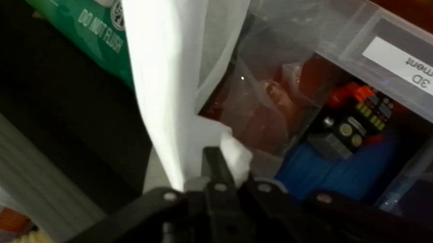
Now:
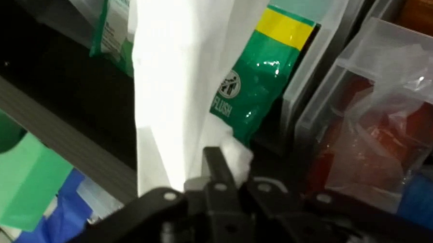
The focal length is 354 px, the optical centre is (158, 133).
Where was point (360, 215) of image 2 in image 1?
on the gripper
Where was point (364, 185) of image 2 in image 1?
[248, 146]
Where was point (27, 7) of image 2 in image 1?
out of view
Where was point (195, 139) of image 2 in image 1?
moved
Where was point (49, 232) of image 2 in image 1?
out of view
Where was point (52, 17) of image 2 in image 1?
out of view
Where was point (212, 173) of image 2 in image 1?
on the gripper
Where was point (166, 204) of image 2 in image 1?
on the gripper
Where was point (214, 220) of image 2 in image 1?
on the gripper
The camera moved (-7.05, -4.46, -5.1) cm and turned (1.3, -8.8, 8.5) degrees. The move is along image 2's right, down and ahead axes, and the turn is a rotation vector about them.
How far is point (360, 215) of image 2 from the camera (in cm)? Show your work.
Same point in image 1: it moves with the camera, so can't triangulate
Estimated depth ≈ 11.0 cm
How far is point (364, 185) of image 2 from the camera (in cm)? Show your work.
Same point in image 1: (248, 146)
Lens distortion: small
With the camera's turn undone = (248, 146) rotated by (-1.3, 8.8, -8.5) degrees = (310, 137)
Parallax in x = 310 - 364 = -54 px
Pixels from centre = 310 - 158 = 152 px
Depth = (focal length × move right - pixels from centre × move ahead) / parallax = (354 × (-7.05) - 152 × (-5.1)) / (-54) = (-2495.7 - (-775.2)) / (-54) = -1720.5 / (-54) = 31.9 cm
